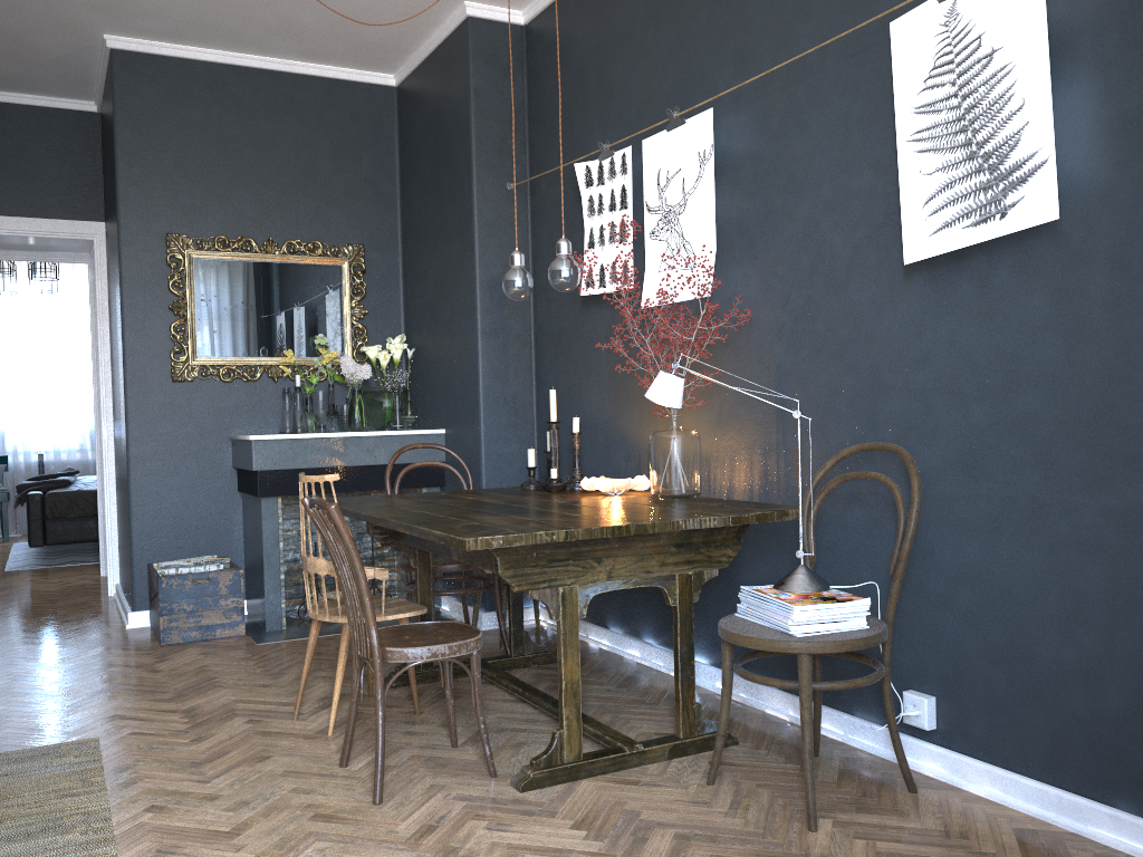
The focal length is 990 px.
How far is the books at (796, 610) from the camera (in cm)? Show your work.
Edges: (738, 608), (869, 608)
Real span ≈ 35.1 cm
Apparent span = 869 − 738 = 131 px
Depth = focal length × real span / apparent span = 990 × 35.1 / 131 = 265.3 cm
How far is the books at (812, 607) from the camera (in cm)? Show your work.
Edges: (740, 601), (869, 610)
Real span ≈ 34.7 cm
Apparent span = √((869 − 740)² + (610 − 601)²) = 129 px
Depth = focal length × real span / apparent span = 990 × 34.7 / 129 = 266.3 cm
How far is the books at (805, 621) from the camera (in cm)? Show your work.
Edges: (737, 615), (867, 624)
Real span ≈ 35.1 cm
Apparent span = √((867 − 737)² + (624 − 615)²) = 130 px
Depth = focal length × real span / apparent span = 990 × 35.1 / 130 = 267.3 cm
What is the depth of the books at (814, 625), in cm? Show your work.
Edges: (738, 616), (868, 626)
Real span ≈ 35.1 cm
Apparent span = √((868 − 738)² + (626 − 616)²) = 130 px
Depth = focal length × real span / apparent span = 990 × 35.1 / 130 = 267.3 cm
